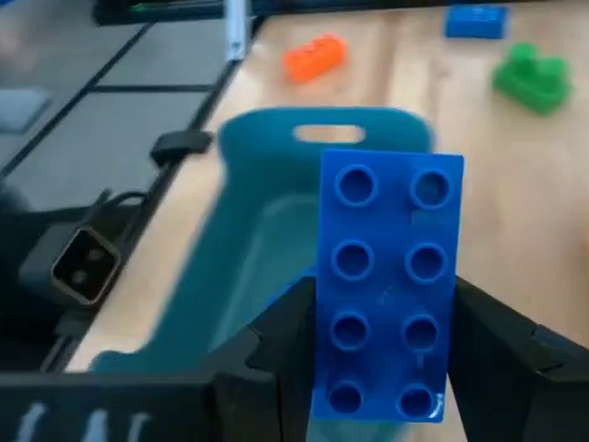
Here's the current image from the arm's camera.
How far does the orange block located at x=317, y=57 extend at its longest? Reply in plain English.
Answer: The object referred to as the orange block located at x=317, y=57 is roughly 0.068 m long.
Tell me how far into the scene the green block located at x=529, y=77 sits, measured from the camera. Reply in plain English.
Answer: Judging by eye, the green block located at x=529, y=77 is 0.339 m from the camera.
The blue block located at x=390, y=190 or the orange block located at x=317, y=57, which one's closer? Reply in plain English.
Answer: The orange block located at x=317, y=57 and the blue block located at x=390, y=190 differ in depth, and the closer of them is the blue block.
